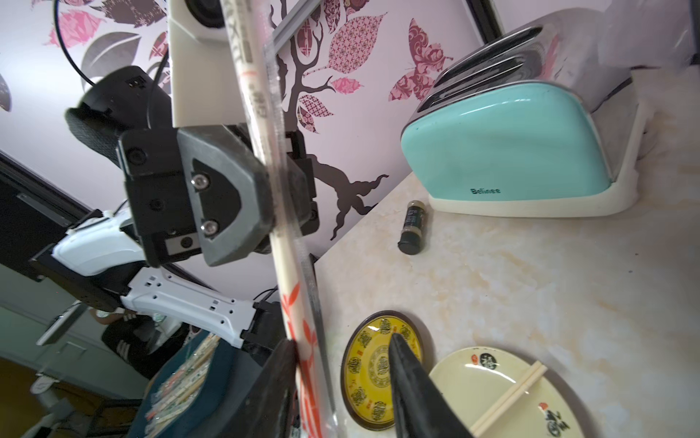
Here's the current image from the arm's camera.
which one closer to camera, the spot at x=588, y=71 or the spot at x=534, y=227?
spot at x=588, y=71
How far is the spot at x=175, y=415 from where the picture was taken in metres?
0.602
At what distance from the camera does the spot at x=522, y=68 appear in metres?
0.273
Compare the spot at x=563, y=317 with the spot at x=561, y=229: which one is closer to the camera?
spot at x=563, y=317
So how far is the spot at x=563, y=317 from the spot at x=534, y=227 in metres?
0.126
